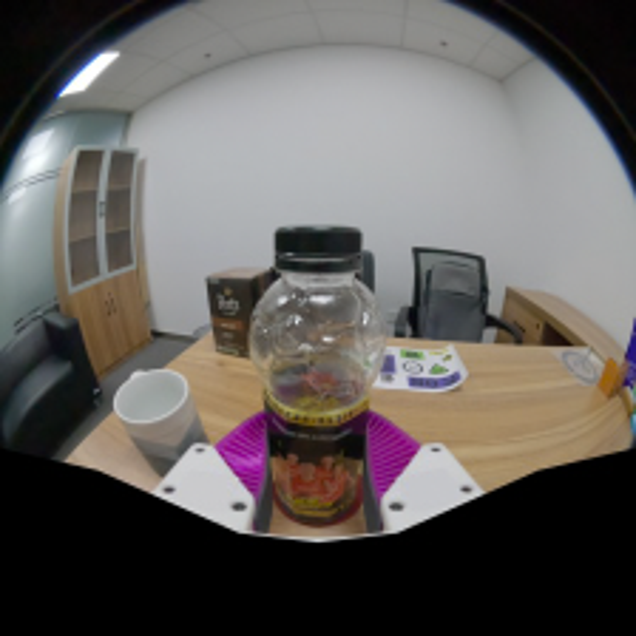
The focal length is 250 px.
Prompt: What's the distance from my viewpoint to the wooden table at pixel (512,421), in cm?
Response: 25.1

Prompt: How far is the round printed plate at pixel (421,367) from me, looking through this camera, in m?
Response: 0.410

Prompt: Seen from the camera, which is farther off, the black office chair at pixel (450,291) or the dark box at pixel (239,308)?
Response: black office chair

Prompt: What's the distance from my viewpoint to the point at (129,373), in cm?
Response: 148.6

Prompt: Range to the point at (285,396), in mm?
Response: 99

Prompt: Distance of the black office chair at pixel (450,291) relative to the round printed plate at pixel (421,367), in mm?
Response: 751

